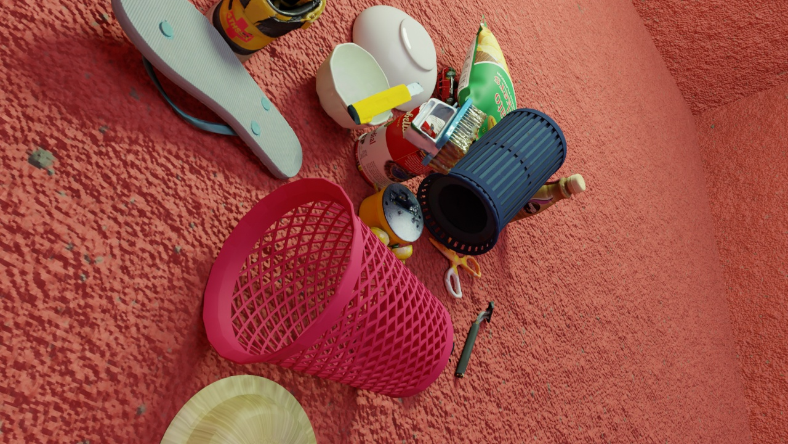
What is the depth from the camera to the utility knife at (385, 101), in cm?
76.5
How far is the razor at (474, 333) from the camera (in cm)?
86.8
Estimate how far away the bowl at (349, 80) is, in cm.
76.6
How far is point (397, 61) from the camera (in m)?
0.868
